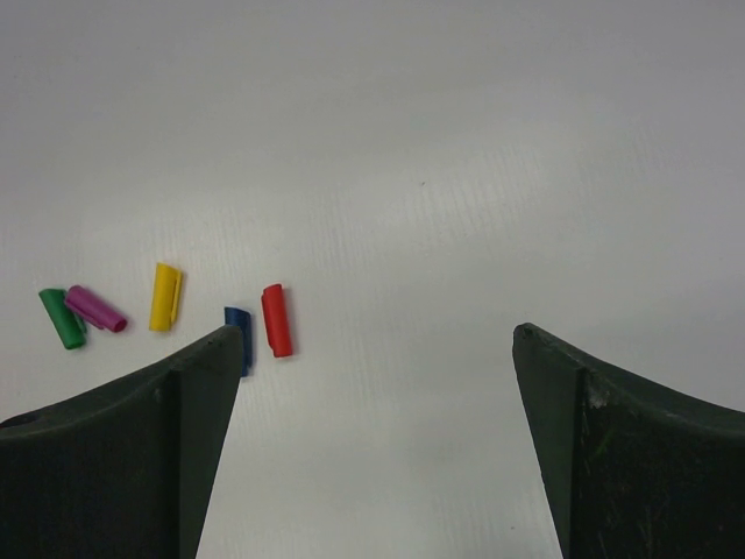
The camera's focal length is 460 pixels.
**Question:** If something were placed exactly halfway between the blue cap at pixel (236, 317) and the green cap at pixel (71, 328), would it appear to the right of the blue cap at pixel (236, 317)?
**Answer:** no

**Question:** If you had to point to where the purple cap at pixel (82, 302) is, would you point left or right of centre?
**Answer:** left

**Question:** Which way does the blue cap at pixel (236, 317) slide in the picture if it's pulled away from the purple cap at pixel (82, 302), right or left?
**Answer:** right

